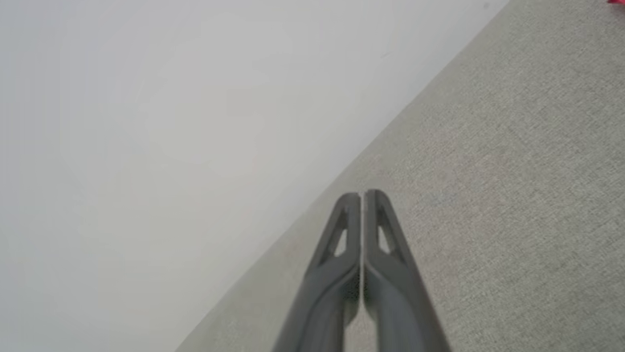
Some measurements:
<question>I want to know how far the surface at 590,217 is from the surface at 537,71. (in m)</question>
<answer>It comes to 0.129 m.</answer>
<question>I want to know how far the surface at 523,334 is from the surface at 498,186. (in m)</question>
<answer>It comes to 0.090 m.</answer>
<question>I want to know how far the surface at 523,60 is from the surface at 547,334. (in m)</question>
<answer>It comes to 0.205 m.</answer>
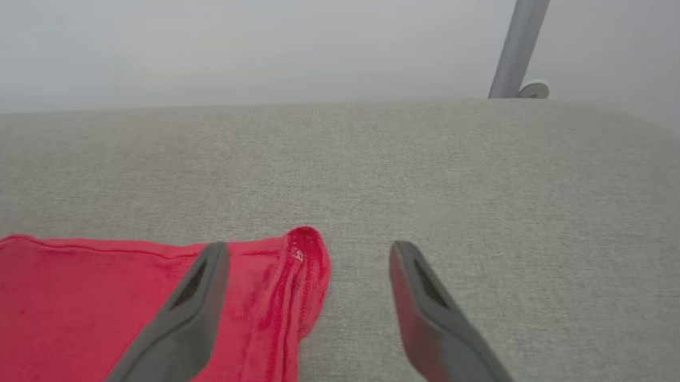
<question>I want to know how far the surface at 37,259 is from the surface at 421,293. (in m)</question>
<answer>It comes to 0.264 m.</answer>
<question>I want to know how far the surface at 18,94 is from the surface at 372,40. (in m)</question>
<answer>It comes to 0.497 m.</answer>
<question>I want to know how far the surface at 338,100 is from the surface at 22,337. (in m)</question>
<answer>It comes to 0.446 m.</answer>
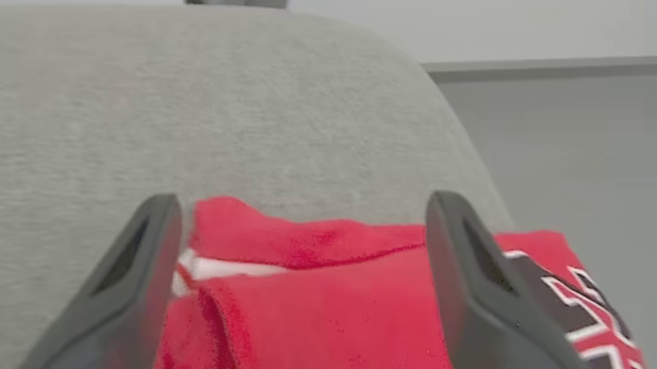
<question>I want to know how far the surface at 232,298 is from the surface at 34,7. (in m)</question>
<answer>It comes to 0.231 m.</answer>
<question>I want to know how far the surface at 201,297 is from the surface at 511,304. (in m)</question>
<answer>It comes to 0.142 m.</answer>
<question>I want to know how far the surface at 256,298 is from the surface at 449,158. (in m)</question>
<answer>It comes to 0.186 m.</answer>
